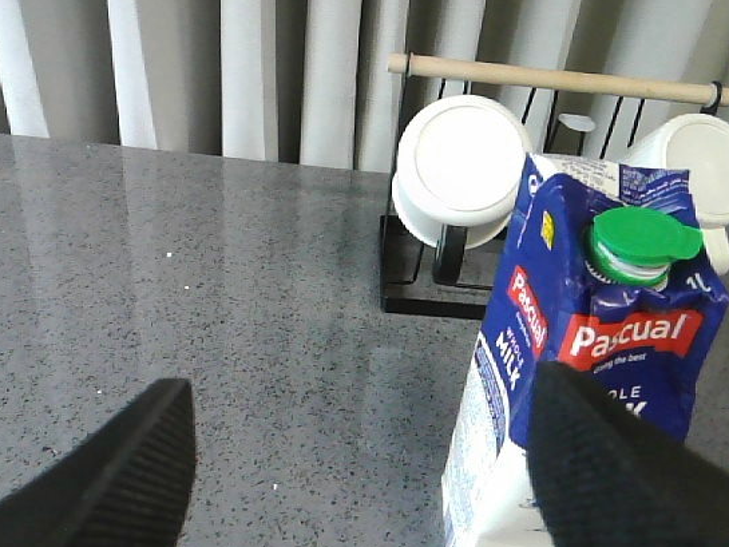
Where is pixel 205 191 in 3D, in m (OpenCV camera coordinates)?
(-0.152, -0.078, 0.627)

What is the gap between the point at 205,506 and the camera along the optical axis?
34.8 centimetres

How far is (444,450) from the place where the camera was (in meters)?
0.392

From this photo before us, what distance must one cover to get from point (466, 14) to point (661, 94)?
21.9cm

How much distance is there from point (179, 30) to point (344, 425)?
1.452 feet

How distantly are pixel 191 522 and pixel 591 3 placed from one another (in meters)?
0.564

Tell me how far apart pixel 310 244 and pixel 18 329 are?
22.9 cm

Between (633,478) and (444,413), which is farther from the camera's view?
(444,413)

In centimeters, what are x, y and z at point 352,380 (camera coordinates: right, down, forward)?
(-0.8, 7.0, 43.4)

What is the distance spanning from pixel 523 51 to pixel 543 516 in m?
0.604

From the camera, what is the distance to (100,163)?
25.72 inches

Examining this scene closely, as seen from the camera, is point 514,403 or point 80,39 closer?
point 514,403

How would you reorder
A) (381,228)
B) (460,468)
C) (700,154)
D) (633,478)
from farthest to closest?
1. (381,228)
2. (700,154)
3. (460,468)
4. (633,478)

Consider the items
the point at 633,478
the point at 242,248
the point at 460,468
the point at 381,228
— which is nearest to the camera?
the point at 633,478

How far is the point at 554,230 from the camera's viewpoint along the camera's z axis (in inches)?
9.42

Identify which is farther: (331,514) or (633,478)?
(331,514)

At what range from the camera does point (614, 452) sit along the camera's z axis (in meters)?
0.083

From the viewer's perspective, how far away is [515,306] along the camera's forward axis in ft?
0.913

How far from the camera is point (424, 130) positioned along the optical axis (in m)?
0.414

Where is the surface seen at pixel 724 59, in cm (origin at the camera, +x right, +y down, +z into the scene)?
(36.7, -21.8, 65.8)

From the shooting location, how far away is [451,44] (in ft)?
2.051

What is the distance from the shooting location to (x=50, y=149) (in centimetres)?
67.0
